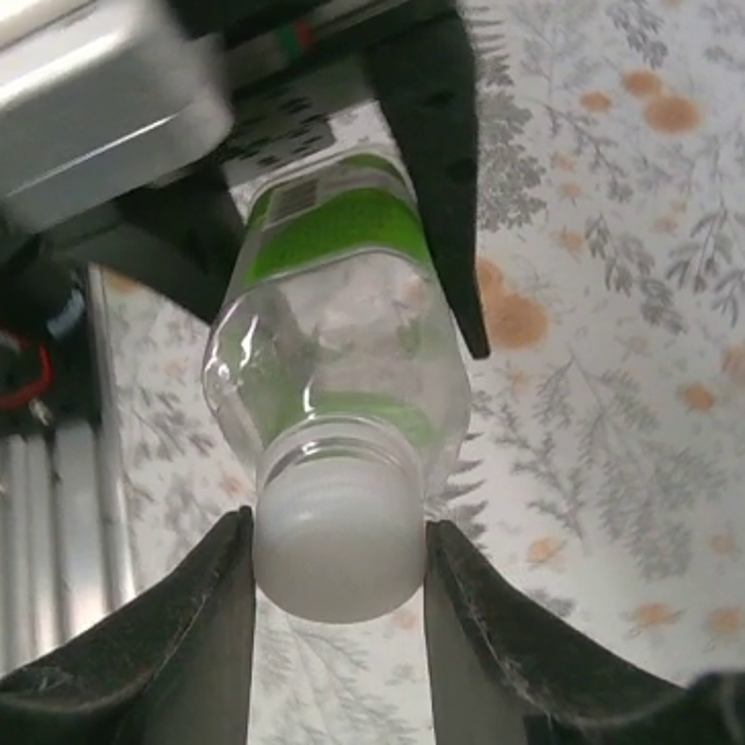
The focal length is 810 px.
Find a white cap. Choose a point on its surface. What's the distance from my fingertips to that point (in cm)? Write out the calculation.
Where the fingertips would meet: pixel (344, 534), depth ~ 14.9 cm
White cap: pixel (338, 520), depth ~ 14.1 cm
Forward = object depth - fingertip depth = 14.1 - 14.9 = -0.8 cm
Right of the fingertips ~ -0.1 cm
Down from the fingertips ~ -0.3 cm
Straight-line distance = sqrt(forward**2 + right**2 + down**2) = sqrt((-0.8)**2 + (-0.1)**2 + (-0.3)**2) = 0.9 cm
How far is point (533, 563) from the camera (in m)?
0.428
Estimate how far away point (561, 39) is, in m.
0.640
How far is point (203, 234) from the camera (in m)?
0.214
